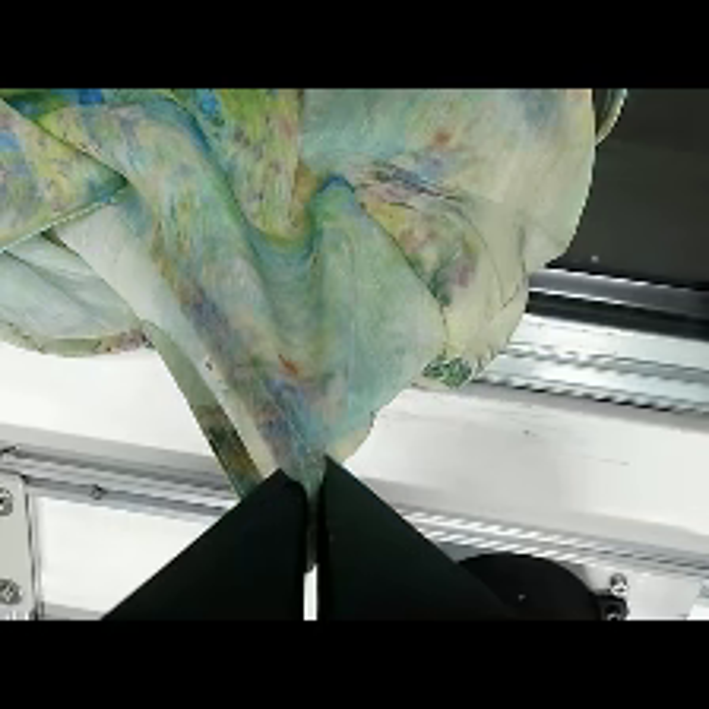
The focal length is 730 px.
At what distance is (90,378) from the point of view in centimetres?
39.9

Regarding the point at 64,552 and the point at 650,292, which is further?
the point at 64,552

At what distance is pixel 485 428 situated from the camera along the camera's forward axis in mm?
379

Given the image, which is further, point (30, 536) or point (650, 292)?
point (30, 536)

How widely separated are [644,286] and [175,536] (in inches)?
11.43

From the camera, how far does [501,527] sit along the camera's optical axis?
1.326ft

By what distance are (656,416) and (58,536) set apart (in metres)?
0.351

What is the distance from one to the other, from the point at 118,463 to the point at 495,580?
22.6cm

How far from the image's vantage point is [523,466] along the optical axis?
1.269 ft

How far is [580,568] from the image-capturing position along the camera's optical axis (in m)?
0.410

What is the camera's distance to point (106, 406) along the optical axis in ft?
1.332

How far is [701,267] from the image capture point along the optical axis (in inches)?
12.77

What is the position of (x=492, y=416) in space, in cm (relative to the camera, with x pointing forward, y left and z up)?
(37.5, -9.5, -1.2)

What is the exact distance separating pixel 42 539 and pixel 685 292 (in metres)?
0.386

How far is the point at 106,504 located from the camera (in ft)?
1.424

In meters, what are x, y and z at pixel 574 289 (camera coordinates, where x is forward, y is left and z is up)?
(0.335, -0.123, 0.048)

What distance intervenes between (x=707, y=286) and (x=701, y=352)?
3.3 centimetres

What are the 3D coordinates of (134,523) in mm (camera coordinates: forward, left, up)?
(439, 105, -79)

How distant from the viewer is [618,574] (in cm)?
40.9

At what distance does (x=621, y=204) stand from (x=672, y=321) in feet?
0.207
